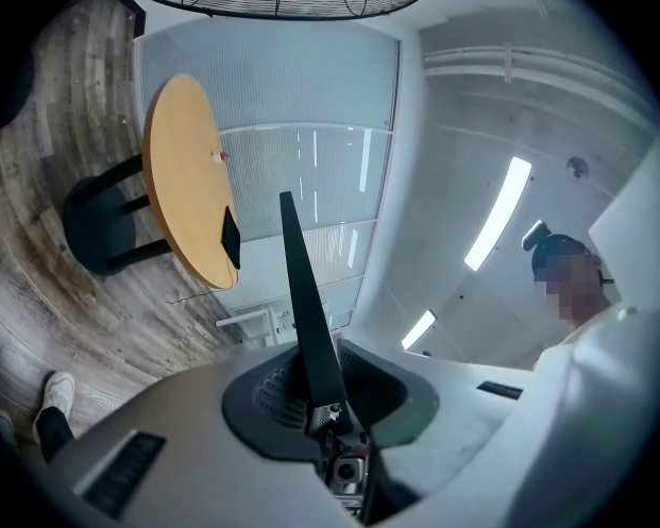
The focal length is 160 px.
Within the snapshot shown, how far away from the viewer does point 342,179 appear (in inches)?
65.87

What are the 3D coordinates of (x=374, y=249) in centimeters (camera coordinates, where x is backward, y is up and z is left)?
(-261.0, 24.7, -74.1)

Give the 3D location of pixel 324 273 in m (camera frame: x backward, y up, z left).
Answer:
(-2.541, -0.153, 0.085)

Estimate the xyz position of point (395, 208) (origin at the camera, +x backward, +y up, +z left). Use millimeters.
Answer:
(-2226, 821, -980)

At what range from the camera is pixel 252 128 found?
1.03m

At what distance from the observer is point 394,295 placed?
3641 mm

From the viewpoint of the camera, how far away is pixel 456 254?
2246mm

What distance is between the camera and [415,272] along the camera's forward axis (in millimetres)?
3117

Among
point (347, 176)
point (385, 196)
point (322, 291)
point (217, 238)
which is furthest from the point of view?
point (322, 291)

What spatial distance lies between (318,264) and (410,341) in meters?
2.31

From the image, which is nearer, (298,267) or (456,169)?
(298,267)

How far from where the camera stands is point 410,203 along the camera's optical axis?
7.480ft

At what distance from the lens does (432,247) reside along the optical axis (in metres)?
2.63

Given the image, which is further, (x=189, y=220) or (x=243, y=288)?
(x=243, y=288)

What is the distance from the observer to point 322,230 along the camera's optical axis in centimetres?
201.4

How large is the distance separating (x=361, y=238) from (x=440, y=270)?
1622 millimetres

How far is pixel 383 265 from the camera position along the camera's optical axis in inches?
118.32

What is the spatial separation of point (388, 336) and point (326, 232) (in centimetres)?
355.4

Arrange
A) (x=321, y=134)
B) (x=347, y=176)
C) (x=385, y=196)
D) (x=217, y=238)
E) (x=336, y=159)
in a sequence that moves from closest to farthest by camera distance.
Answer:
(x=217, y=238), (x=321, y=134), (x=336, y=159), (x=347, y=176), (x=385, y=196)

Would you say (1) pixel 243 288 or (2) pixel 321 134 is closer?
(2) pixel 321 134

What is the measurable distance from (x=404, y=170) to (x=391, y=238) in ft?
3.65

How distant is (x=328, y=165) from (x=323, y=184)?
0.21m

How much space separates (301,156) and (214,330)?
2211mm
